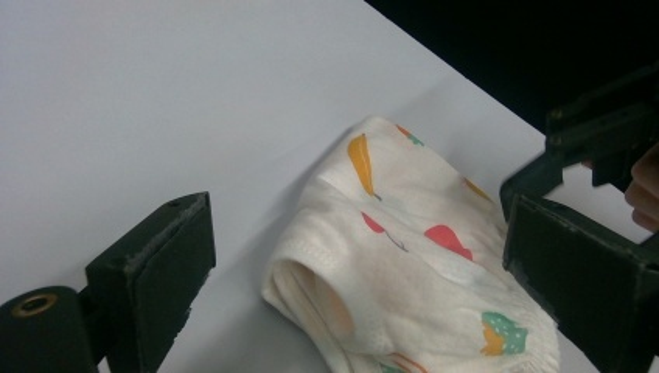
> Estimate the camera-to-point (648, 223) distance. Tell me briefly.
Its depth is about 8.4 inches.
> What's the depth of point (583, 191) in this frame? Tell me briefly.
13.1 inches from the camera.
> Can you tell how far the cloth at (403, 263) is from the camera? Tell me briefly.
The cloth at (403, 263) sits about 5.2 inches away.
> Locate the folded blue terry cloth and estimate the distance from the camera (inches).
I can't answer that: there isn't a folded blue terry cloth in the photo.
